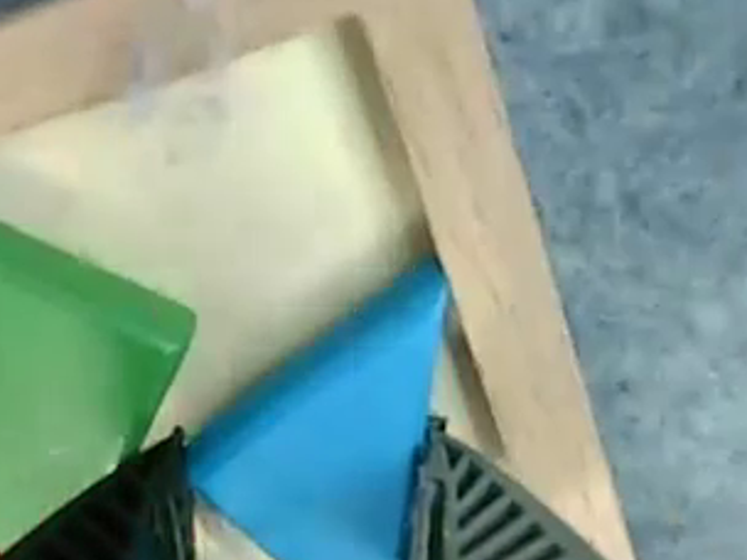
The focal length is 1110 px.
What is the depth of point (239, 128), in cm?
11.0
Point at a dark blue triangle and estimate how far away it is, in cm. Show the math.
Position in the image: (305, 465)
Edge pixels: (209, 425), (415, 458)
Size in the image = sqrt((415 - 209)**2 + (458 - 425)**2) = 209 px
True size ~ 2.3 cm
Distance = focal length * true size / size in the image = 1110 * 2.3 / 209 = 12.2 cm
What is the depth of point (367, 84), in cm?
10.6
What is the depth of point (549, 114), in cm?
10.9
